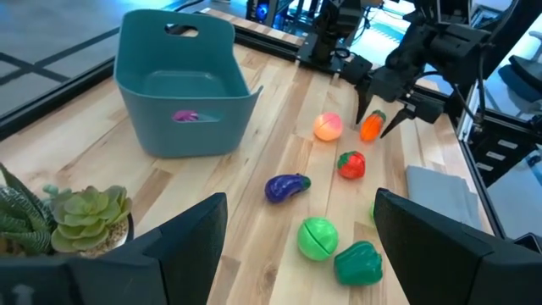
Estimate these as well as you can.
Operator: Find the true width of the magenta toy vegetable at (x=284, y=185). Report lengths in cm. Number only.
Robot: 3.1
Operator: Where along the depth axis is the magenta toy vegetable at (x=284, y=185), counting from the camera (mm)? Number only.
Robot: 380
